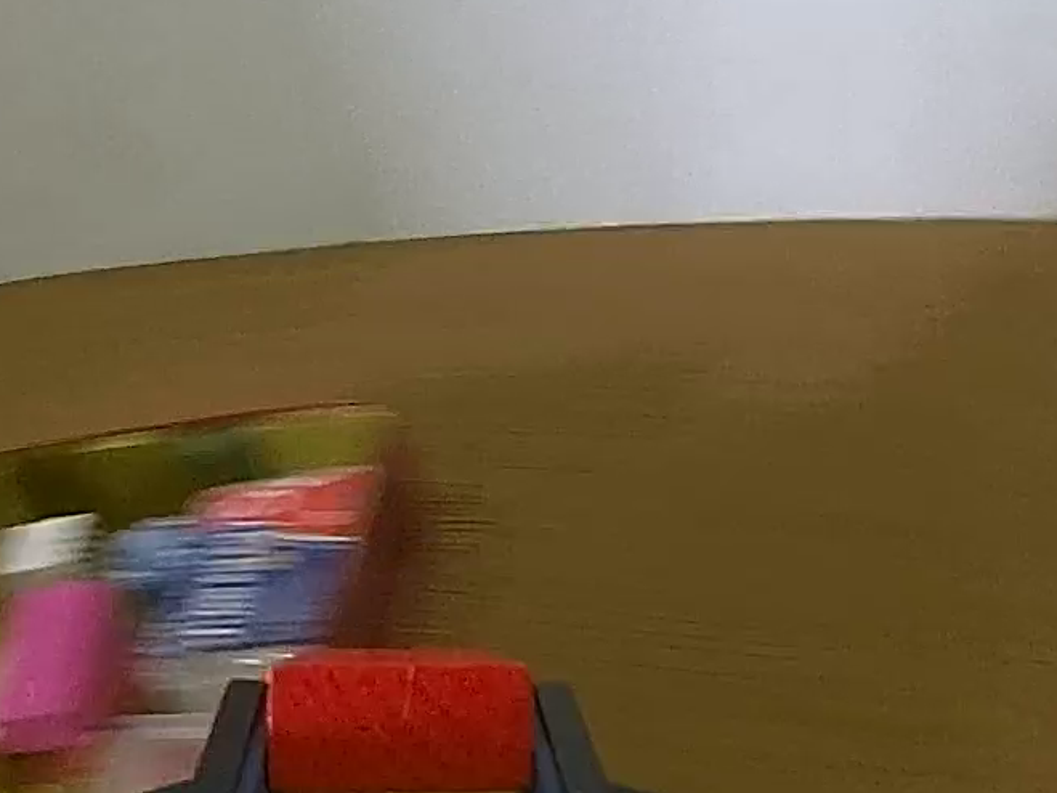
**Question:** Width across the red block seen at column 353, row 715, please. [mm]
**Answer:** 17

**Question:** How long do you think the red block seen at column 353, row 715 is (mm)?
**Answer:** 31

**Question:** Distance, the red block seen at column 353, row 715 to the pink block seen at column 60, row 657 (mm)?
**Answer:** 221

